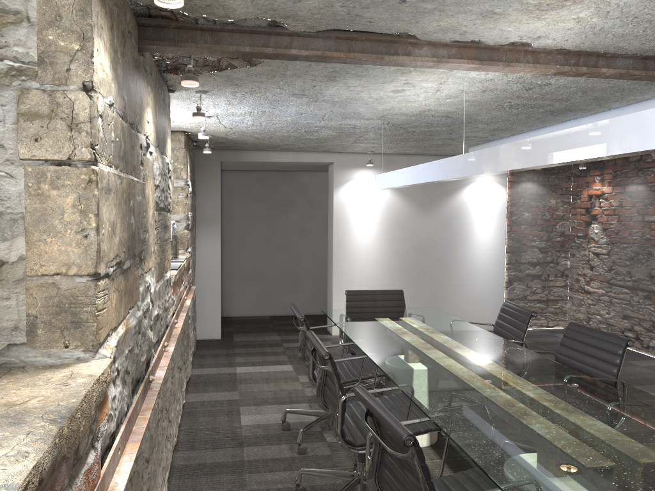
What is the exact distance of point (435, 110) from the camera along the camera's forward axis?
3.86 m

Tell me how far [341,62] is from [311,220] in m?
5.65

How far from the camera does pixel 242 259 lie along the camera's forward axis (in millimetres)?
7809

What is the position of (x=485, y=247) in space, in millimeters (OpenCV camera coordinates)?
(1949, 20, 6983)

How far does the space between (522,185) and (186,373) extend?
432 centimetres

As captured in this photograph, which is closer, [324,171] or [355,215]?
[355,215]

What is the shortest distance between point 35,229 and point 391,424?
3.59 feet

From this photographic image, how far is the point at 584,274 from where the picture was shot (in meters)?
5.50

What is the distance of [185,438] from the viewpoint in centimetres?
362

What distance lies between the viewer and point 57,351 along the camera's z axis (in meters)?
1.39

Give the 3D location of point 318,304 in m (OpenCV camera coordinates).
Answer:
(-0.13, 0.84, 8.04)

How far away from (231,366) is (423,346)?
2678mm

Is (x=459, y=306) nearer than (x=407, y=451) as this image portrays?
No

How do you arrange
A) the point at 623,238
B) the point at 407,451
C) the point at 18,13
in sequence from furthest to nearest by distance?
1. the point at 623,238
2. the point at 407,451
3. the point at 18,13

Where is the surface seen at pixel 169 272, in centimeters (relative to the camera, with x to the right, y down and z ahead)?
(-90, 15, 322)

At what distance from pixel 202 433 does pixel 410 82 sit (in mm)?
2540

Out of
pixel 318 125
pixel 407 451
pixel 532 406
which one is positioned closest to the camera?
pixel 407 451

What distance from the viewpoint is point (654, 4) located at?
1887 millimetres

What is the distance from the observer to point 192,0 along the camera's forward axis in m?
1.89

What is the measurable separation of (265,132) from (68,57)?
371 cm

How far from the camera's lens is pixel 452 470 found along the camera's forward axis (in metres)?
3.20

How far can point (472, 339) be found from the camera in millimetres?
3335

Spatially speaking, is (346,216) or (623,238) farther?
(346,216)
